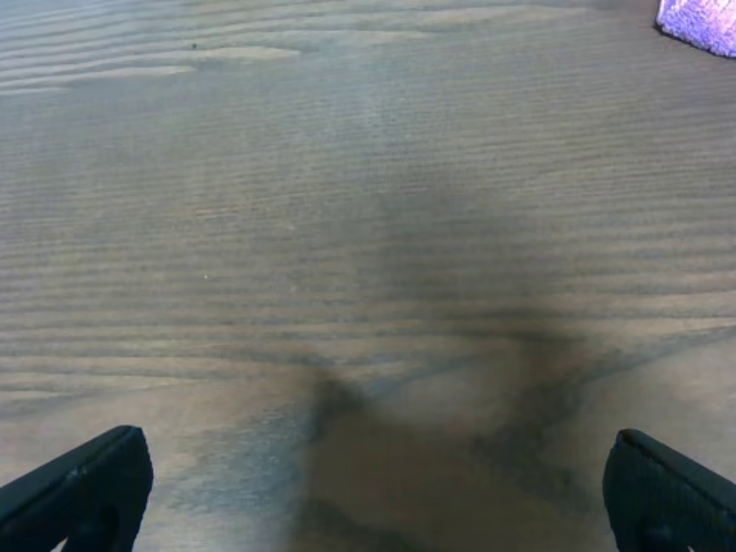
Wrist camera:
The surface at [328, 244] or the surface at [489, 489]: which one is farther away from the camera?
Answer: surface at [328, 244]
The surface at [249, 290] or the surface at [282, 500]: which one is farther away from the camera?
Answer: surface at [249, 290]
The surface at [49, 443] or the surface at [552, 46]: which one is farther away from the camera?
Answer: surface at [552, 46]
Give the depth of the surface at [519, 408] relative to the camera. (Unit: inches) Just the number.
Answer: 6.8
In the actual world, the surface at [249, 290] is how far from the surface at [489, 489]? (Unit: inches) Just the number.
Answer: 4.7
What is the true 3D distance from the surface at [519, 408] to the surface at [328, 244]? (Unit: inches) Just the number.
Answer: 3.9
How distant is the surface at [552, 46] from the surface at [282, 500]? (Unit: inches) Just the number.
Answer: 9.6
